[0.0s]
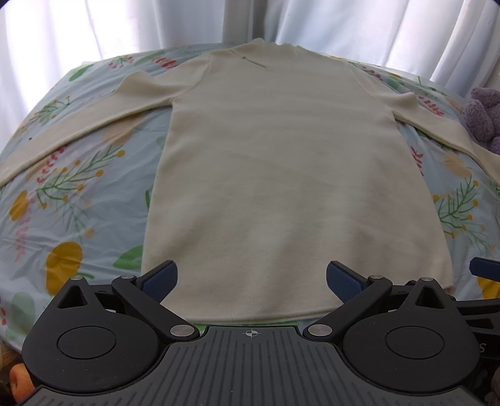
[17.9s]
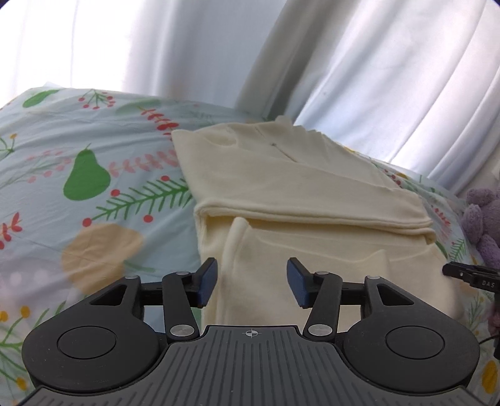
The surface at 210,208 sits 0.220m from the camera.
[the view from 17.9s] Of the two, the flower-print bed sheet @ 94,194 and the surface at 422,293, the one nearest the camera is the flower-print bed sheet @ 94,194.
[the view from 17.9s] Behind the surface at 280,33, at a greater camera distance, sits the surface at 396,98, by 0.132m.
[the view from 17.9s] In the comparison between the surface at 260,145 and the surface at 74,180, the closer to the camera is the surface at 74,180.
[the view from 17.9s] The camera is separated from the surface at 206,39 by 0.323m.
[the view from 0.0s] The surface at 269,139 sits 0.301m from the camera.
